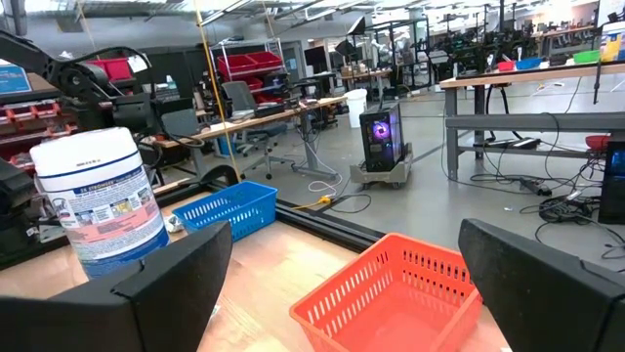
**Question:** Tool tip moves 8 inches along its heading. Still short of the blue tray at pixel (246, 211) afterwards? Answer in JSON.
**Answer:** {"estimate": true}

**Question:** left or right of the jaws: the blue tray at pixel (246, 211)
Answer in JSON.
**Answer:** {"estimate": "left"}

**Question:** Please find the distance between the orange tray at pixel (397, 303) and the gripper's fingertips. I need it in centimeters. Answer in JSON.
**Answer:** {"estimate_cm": 26.0}

